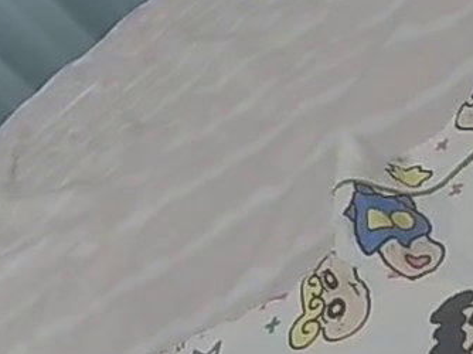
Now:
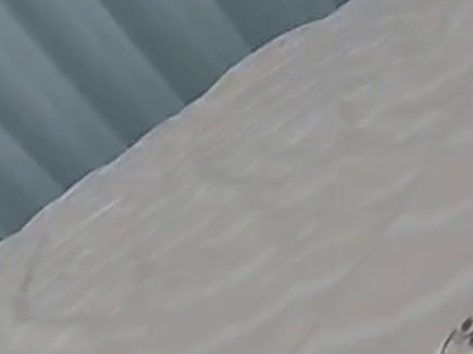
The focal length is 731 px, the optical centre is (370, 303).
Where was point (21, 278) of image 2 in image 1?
[8, 168]
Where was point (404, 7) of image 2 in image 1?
out of view
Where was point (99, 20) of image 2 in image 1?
out of view
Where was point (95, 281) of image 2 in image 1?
[89, 149]
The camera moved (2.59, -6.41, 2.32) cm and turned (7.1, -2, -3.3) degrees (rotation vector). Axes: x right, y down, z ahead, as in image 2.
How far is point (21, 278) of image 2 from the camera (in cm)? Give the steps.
In image 1: (8, 168)
Lens distortion: too large to triangulate
Estimated depth ~ 100.6 cm
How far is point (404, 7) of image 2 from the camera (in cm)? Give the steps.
In image 1: out of view, so can't triangulate
Estimated depth ~ 86.2 cm
